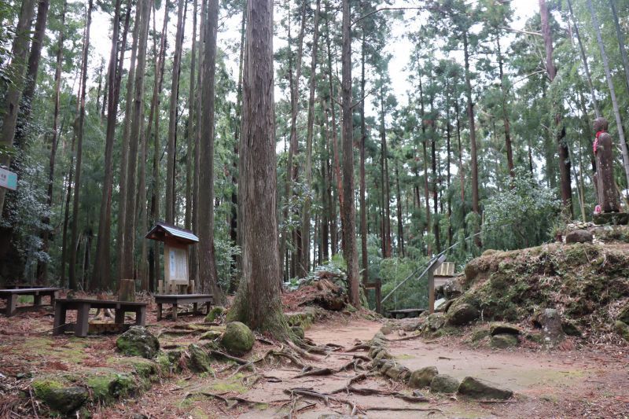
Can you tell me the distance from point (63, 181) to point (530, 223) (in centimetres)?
2845

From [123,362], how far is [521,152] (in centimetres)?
2938

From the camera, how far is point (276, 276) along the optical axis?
739cm

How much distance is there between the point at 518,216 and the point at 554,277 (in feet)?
28.8

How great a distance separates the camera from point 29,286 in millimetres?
12406

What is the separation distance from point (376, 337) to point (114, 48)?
15.9m

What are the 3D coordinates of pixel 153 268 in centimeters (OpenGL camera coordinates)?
(-1070, -392, -2847)

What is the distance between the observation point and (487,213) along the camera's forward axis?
57.3ft

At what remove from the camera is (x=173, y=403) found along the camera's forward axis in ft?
13.3

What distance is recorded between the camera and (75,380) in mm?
3443

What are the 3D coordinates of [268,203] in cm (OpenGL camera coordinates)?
(-81, 11, -754)

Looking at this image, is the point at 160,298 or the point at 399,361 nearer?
the point at 399,361

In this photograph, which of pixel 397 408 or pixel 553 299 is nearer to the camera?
pixel 397 408

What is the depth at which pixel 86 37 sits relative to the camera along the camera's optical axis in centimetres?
2194

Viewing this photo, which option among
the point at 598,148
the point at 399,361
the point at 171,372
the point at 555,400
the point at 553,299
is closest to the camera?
the point at 555,400

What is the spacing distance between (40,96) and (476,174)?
21.4 metres

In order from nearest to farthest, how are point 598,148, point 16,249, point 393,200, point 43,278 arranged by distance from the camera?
point 598,148
point 16,249
point 43,278
point 393,200

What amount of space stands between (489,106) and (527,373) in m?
20.5

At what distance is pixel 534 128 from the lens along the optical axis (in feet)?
65.0

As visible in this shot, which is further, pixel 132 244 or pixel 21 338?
pixel 132 244

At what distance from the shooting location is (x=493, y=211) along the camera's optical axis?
55.5ft

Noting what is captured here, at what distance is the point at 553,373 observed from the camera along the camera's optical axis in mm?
5090

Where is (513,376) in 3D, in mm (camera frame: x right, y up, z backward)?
(2322, -1951, -4984)
